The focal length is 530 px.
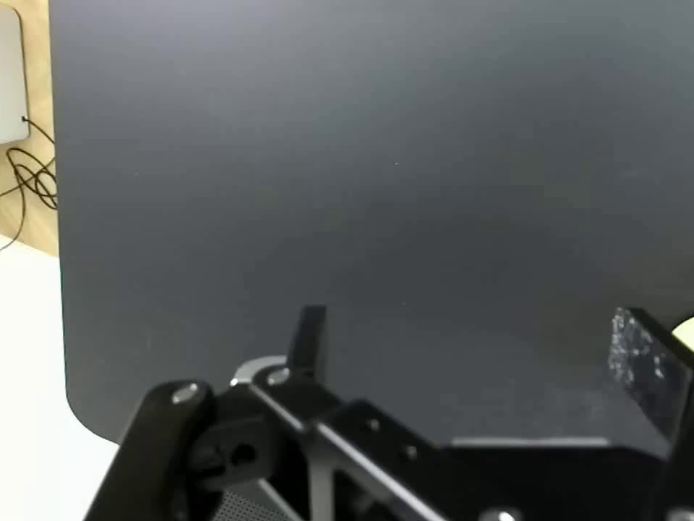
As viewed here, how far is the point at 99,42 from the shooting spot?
48.3 cm

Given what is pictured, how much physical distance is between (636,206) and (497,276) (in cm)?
12.1

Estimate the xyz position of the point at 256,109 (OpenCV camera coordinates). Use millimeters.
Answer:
(-77, -130, 461)

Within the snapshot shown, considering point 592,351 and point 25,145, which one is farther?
point 25,145

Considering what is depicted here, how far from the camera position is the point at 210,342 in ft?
1.921

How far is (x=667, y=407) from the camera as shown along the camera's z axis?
0.126 metres

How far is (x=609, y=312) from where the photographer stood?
0.434m

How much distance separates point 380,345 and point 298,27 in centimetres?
29.3

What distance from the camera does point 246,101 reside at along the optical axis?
461mm

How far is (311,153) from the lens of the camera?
46.1 centimetres

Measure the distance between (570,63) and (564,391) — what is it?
284mm

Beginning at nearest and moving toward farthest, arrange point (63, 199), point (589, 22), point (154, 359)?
1. point (589, 22)
2. point (63, 199)
3. point (154, 359)

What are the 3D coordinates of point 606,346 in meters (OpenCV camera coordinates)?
(0.224, 0.074, 0.447)

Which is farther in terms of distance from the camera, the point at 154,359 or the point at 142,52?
the point at 154,359

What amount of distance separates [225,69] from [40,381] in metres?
1.066

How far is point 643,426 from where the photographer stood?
466 mm

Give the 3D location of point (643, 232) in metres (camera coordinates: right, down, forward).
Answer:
(0.230, -0.022, 0.401)

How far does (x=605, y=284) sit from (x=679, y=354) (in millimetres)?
330

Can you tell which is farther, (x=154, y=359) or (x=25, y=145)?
(x=25, y=145)

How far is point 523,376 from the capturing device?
48.3cm

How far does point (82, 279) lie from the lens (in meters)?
0.607

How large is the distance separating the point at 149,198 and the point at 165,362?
19.8cm

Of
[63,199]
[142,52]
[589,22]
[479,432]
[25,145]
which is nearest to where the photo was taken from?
[589,22]
